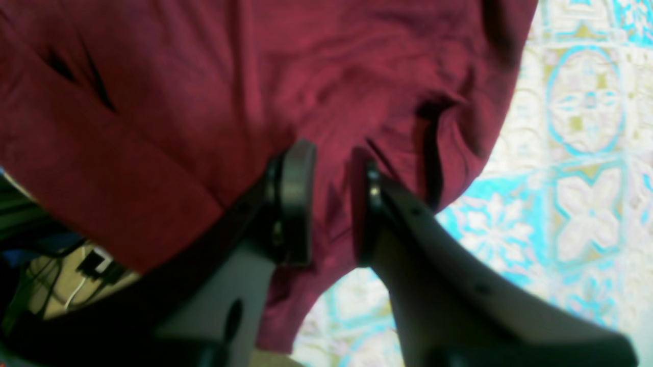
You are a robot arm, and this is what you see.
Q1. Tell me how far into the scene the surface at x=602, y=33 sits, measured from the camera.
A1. 21.4 cm

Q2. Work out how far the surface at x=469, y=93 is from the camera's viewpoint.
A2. 18.0 cm

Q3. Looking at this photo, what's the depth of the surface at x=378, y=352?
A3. 19.7 cm

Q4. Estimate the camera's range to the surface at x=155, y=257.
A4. 14.7 cm

